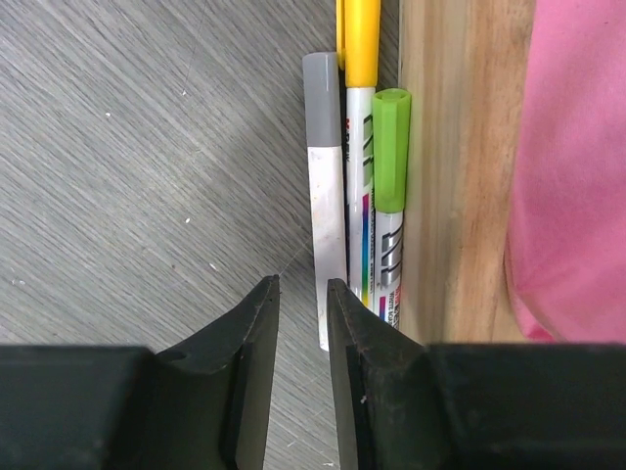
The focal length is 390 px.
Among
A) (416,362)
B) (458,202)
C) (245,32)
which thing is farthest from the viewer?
(245,32)

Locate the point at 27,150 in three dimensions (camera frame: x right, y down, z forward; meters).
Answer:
(-0.099, -0.031, 0.134)

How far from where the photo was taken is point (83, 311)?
0.516ft

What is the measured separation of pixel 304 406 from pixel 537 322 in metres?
0.111

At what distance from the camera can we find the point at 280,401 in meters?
0.183

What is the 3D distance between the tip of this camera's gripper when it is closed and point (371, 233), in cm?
3.3

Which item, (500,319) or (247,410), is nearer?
(247,410)

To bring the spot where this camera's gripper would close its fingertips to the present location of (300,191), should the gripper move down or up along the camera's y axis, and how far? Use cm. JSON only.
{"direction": "up", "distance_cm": 3.6}

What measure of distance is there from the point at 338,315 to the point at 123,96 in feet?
0.342

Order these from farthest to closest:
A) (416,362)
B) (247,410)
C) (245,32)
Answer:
(245,32)
(247,410)
(416,362)

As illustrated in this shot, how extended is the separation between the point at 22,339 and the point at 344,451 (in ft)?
0.476

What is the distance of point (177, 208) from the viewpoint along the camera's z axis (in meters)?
0.147

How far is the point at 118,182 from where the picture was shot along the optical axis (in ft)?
0.463

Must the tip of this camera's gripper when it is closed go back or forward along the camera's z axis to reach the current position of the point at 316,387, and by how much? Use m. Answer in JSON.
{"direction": "forward", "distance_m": 0.033}

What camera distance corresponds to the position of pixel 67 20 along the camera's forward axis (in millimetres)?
122

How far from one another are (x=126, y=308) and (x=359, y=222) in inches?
4.01

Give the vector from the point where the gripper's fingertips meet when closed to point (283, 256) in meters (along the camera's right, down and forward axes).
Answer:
(-0.008, -0.011, 0.009)

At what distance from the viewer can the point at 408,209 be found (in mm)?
139

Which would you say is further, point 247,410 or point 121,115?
point 121,115

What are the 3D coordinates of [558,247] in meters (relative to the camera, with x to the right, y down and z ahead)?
(0.098, 0.003, 0.148)

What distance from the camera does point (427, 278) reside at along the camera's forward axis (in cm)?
12.7

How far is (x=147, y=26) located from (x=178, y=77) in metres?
0.018

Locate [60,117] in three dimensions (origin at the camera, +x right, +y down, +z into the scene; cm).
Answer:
(-8.6, -4.2, 13.2)

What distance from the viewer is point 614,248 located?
138 mm

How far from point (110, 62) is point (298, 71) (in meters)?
0.064

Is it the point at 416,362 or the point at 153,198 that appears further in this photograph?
the point at 153,198

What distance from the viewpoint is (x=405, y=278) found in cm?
14.8
